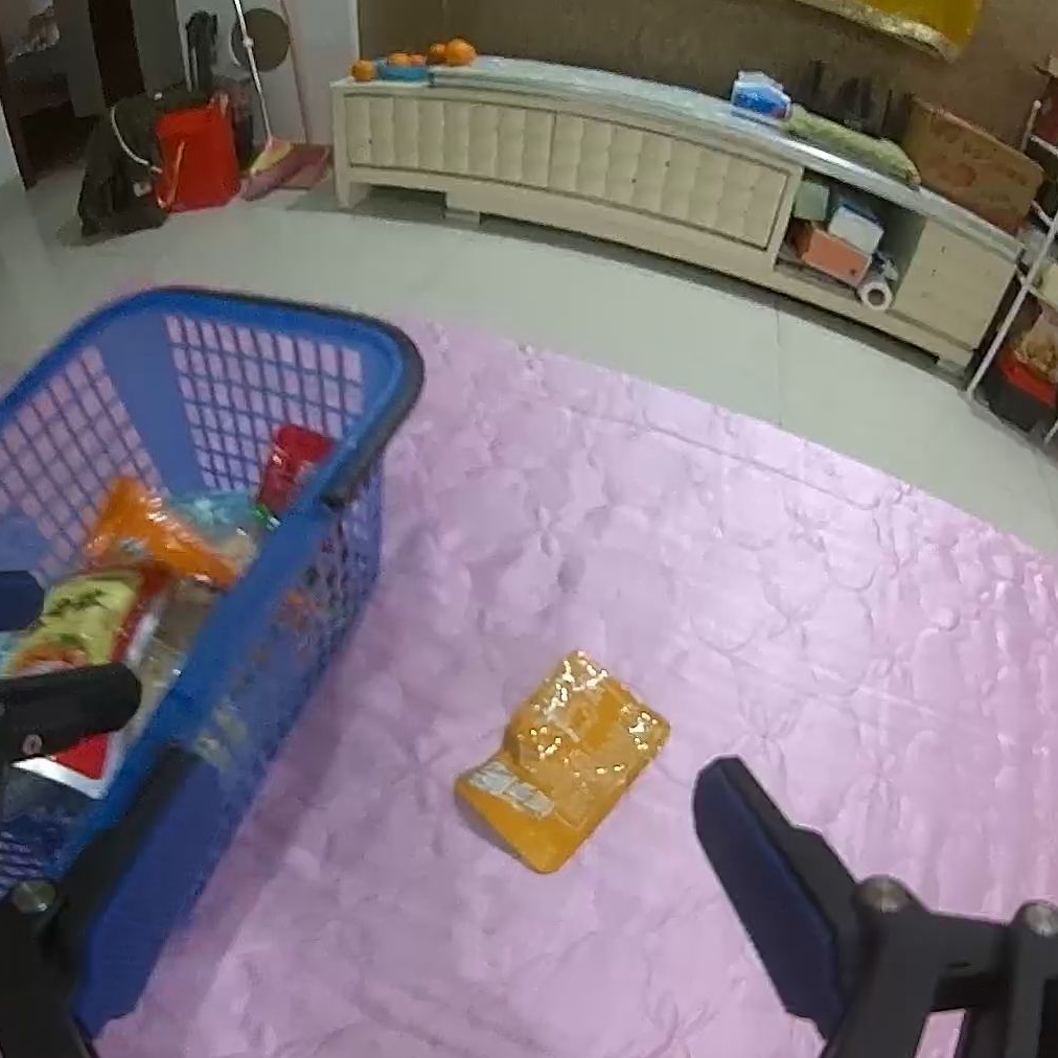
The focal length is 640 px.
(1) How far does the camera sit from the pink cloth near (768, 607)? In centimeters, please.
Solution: about 32.3 centimeters
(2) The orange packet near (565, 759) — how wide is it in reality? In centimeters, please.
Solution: about 6.2 centimeters
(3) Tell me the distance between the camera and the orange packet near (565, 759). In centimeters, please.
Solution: about 27.1 centimeters
